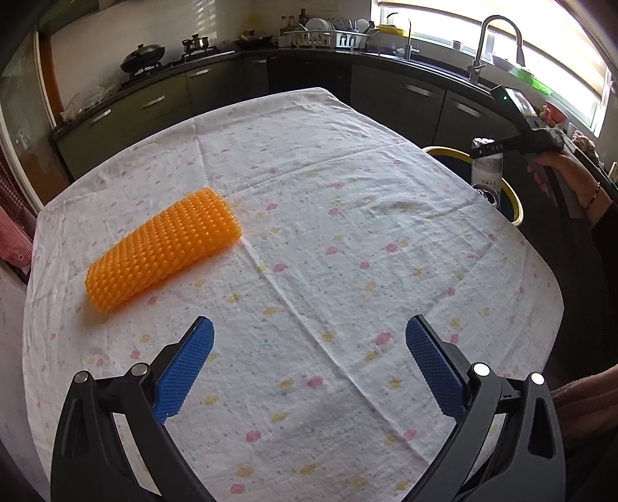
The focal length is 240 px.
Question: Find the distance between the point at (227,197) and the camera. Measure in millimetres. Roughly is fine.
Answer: 220

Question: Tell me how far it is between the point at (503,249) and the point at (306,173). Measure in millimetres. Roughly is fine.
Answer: 225

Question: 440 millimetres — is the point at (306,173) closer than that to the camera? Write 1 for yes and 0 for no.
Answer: 1

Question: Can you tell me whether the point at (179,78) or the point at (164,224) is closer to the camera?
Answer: point at (164,224)

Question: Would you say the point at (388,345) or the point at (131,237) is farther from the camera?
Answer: point at (131,237)

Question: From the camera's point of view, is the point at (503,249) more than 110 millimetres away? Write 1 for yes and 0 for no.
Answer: 1

